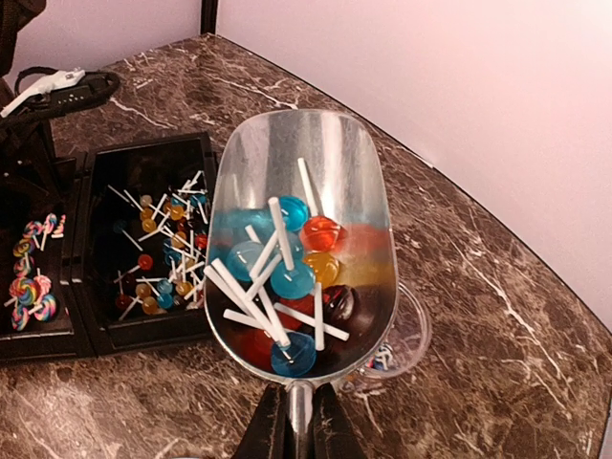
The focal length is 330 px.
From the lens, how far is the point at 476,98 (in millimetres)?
424

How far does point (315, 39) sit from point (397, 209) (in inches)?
14.67

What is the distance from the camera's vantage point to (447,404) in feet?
0.960

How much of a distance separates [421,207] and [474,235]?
97 mm

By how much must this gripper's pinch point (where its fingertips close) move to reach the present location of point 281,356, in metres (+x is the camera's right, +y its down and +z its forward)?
(-0.005, -0.015, -0.003)

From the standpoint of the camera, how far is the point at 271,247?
10.6 centimetres

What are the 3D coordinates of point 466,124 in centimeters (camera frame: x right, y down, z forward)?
(27.0, -16.8, 45.8)

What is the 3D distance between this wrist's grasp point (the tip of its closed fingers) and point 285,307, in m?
0.029

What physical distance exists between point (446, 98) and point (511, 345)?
1.250ft

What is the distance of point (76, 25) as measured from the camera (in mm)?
463

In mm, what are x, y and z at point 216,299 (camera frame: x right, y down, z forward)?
(-24, 21, 94)

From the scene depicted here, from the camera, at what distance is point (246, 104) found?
0.519 meters

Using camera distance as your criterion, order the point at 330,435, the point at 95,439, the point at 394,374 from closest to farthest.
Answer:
the point at 330,435, the point at 95,439, the point at 394,374

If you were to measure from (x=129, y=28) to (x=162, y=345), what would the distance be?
2.247 feet

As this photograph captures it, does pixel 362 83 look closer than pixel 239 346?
No

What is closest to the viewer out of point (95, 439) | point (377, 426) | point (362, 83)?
point (95, 439)

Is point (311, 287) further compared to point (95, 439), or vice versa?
point (95, 439)

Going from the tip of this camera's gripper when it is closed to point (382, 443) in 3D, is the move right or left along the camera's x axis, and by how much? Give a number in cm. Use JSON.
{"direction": "right", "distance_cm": 8.2}

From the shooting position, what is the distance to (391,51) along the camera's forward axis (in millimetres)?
475

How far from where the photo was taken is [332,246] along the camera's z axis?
0.391 feet

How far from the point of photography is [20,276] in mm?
242

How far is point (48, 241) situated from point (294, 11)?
1.900 ft

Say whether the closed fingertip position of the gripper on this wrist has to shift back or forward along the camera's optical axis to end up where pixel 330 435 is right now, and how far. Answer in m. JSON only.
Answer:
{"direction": "back", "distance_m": 0.032}

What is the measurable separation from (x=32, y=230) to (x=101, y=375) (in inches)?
6.72

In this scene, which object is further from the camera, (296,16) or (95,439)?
(296,16)

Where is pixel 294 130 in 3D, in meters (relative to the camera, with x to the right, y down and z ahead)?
(-0.001, -0.039, 0.124)

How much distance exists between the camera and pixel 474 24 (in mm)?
360
